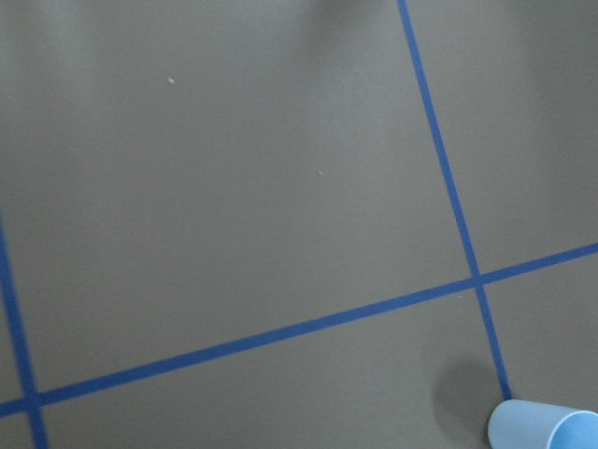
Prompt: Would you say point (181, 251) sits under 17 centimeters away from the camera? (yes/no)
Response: no

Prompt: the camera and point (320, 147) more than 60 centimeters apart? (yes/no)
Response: no

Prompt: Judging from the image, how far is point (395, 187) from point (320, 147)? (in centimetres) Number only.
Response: 8.3

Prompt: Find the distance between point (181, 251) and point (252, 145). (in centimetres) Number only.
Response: 11.3

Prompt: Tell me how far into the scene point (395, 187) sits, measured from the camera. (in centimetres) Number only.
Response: 42.2

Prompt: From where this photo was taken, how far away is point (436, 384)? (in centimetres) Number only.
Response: 40.9

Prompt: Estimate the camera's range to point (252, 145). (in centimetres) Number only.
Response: 39.1

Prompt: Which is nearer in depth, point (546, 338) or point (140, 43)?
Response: point (140, 43)

